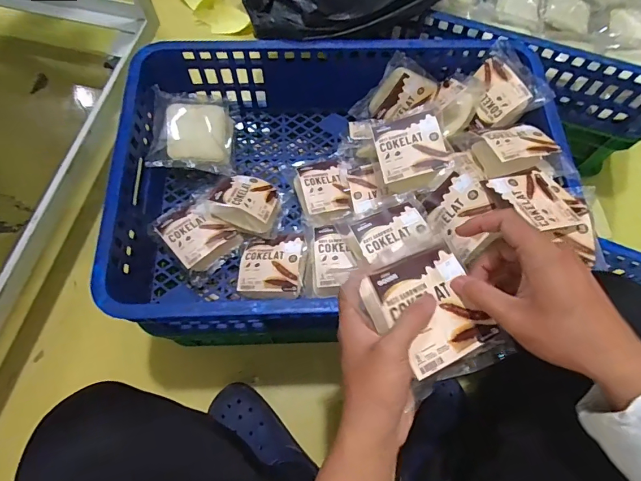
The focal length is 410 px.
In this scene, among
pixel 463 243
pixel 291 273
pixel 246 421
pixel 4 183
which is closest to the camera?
pixel 463 243

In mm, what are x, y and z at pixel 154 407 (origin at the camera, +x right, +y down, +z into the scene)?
(-160, 160, 389)

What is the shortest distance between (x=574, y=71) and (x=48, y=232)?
2.984 feet

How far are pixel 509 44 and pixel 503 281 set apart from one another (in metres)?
0.448

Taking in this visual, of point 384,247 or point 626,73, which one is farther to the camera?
point 626,73

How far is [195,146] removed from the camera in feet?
2.048

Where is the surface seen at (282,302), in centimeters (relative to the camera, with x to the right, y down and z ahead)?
(-4.5, 7.3, 47.5)

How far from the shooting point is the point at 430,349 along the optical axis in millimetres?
318

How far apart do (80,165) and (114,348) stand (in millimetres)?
324

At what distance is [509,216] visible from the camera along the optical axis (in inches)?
12.14

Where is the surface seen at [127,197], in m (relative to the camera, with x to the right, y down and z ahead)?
(-0.257, -0.057, 0.540)

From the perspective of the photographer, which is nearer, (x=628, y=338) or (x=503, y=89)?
(x=628, y=338)

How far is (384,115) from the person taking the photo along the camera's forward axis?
26.34 inches

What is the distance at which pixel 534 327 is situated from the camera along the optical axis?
11.34 inches

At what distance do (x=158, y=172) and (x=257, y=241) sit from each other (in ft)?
0.643

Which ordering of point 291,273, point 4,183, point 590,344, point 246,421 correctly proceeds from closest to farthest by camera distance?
point 590,344
point 291,273
point 246,421
point 4,183

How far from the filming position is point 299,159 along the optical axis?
0.702 m

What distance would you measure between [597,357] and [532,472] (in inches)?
7.11

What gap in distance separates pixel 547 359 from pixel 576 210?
0.893 feet

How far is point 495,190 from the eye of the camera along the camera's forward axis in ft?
1.624

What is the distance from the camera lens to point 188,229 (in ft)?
1.936

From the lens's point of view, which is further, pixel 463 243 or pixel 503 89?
pixel 503 89

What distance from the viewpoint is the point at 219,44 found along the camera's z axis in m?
0.603
